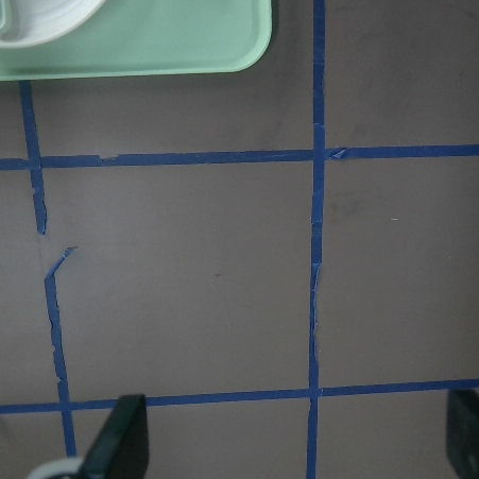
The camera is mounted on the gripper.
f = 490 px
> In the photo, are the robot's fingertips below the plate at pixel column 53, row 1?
yes
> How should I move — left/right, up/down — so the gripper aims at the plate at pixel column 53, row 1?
left by 17.1 centimetres, then up by 20.7 centimetres
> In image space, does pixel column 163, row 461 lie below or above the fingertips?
below
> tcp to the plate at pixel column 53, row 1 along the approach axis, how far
approximately 24.0 centimetres
